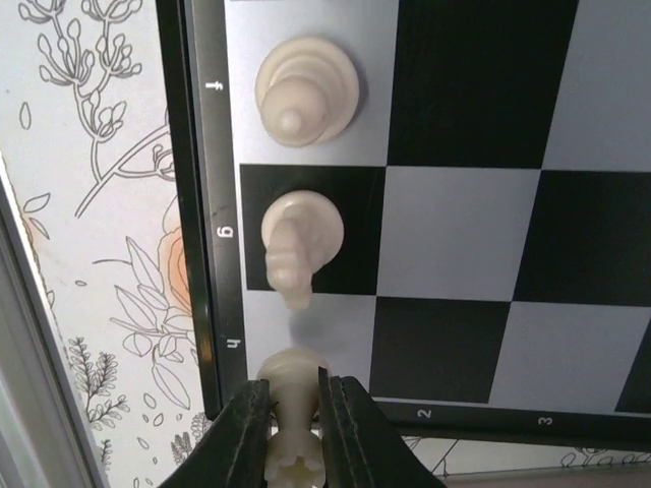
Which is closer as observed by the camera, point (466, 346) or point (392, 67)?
point (392, 67)

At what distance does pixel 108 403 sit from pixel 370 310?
104 mm

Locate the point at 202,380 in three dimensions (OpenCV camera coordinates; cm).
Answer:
(-3.5, 3.8, 12.0)

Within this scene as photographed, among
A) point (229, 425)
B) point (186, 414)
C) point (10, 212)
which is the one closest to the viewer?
point (229, 425)

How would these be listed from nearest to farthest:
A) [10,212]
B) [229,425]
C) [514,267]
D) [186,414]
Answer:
[229,425] → [514,267] → [10,212] → [186,414]

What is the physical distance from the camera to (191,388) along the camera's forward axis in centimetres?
14.2

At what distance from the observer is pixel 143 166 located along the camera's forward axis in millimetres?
113

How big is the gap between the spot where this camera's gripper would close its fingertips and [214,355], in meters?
0.033

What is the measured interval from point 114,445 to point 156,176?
0.350 feet

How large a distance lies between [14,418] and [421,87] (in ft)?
0.556

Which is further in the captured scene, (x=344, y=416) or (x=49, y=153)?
(x=49, y=153)

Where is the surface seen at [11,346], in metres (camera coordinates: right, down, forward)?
(-0.106, 0.034, 0.139)

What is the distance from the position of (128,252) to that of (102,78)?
47 mm

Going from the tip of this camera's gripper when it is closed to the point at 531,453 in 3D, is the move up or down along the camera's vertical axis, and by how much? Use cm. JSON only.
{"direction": "down", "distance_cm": 3.4}

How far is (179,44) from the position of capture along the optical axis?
85 millimetres

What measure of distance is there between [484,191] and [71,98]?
0.102 metres

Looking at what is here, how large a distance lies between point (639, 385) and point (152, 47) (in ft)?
0.478

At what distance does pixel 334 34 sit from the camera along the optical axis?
0.084 metres

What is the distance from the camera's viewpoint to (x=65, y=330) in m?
0.137

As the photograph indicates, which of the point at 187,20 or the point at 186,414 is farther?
the point at 186,414

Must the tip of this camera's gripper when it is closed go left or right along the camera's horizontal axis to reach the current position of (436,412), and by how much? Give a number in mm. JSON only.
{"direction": "right", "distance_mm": 35}

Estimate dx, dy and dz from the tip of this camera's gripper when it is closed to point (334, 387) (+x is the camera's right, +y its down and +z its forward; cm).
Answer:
(0.6, -0.6, -0.7)

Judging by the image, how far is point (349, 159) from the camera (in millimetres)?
93

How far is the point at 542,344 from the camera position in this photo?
0.110 metres

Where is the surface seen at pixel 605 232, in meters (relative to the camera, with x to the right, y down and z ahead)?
(0.060, -0.003, 0.098)

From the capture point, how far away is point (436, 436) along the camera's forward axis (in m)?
0.125

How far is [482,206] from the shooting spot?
9.6cm
